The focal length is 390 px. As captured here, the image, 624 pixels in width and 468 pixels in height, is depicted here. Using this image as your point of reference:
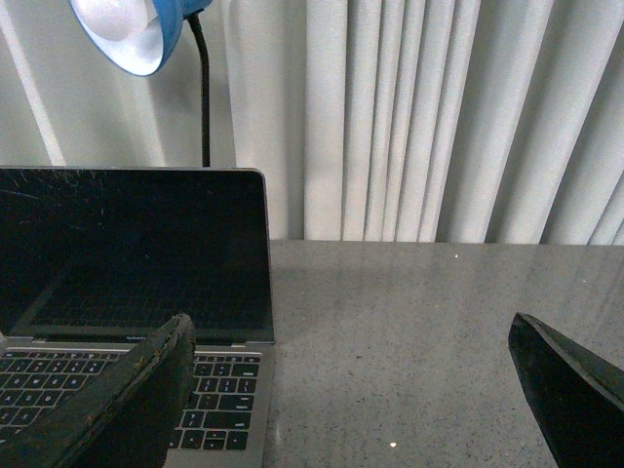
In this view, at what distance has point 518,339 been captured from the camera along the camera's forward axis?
98 millimetres

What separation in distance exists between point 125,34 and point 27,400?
353 mm

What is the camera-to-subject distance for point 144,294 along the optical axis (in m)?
0.396

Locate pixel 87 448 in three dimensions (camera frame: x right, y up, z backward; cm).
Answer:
(-3.6, -3.3, -6.1)

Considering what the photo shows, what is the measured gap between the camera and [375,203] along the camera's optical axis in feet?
1.952

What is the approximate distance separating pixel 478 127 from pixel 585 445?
0.545 m

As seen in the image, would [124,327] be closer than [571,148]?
Yes

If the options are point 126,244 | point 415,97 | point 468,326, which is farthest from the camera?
point 415,97

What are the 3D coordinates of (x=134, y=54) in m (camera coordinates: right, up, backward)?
(-0.168, 0.174, -0.363)

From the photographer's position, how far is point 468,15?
443 mm

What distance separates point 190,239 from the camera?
1.156ft

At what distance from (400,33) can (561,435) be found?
47.2 cm

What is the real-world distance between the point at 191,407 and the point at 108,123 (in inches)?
17.37

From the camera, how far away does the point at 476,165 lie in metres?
0.574

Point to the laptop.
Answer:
[137, 264]

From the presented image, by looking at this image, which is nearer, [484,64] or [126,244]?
[126,244]

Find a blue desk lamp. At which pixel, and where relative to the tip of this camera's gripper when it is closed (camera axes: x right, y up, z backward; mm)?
(132, 29), offset (-170, 210, -245)

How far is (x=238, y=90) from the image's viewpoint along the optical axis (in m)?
0.512

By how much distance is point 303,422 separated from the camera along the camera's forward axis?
35.5 centimetres
